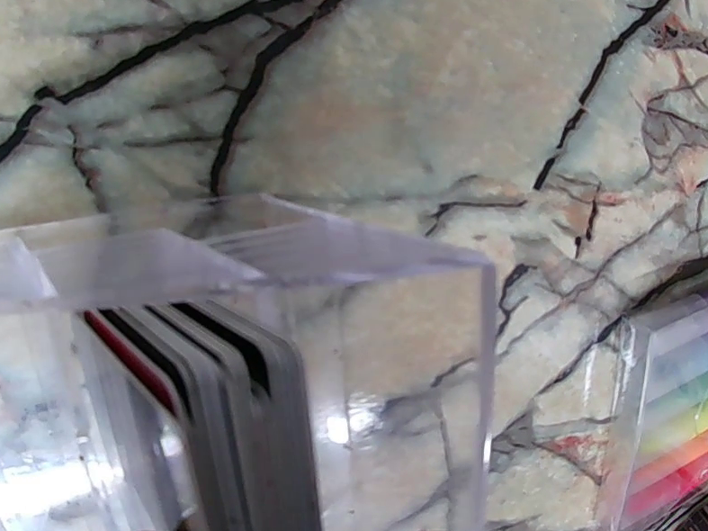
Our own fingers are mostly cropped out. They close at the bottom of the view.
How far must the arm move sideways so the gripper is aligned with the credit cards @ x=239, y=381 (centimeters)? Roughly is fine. Left by 1 cm.
